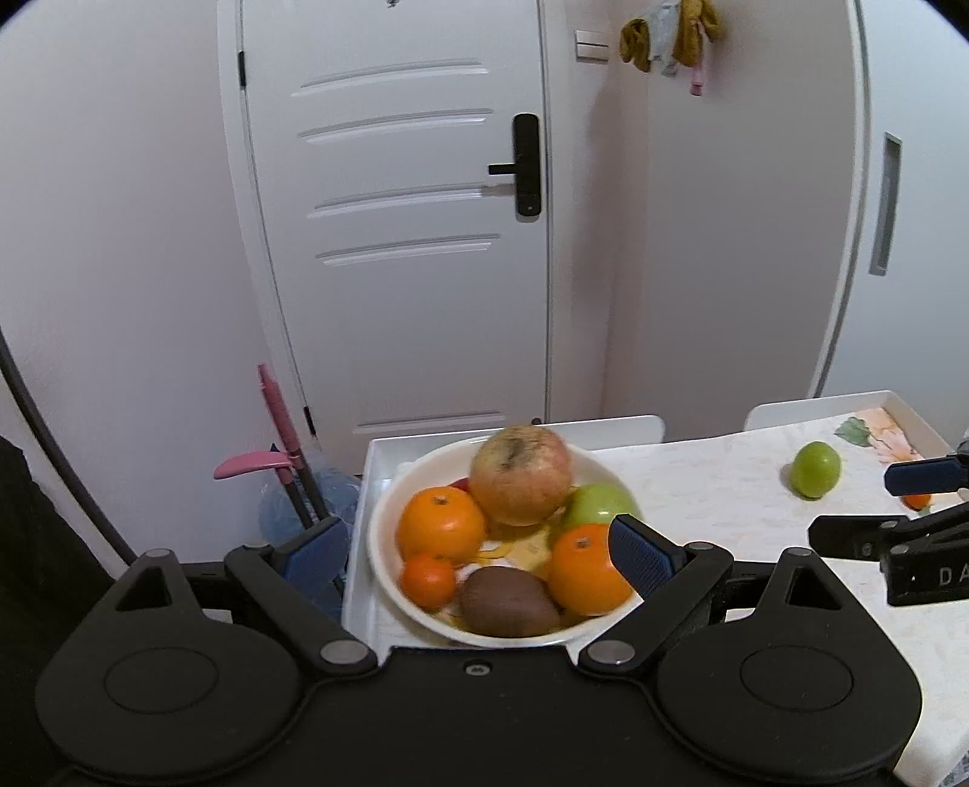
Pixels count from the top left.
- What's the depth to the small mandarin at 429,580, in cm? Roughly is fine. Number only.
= 26
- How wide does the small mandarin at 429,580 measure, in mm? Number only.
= 35
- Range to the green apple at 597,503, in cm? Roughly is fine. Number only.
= 29
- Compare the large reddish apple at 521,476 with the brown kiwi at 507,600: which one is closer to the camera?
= brown kiwi
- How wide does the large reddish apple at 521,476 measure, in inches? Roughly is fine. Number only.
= 3
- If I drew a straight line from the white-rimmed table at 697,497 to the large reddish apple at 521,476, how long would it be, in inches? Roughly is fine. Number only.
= 7
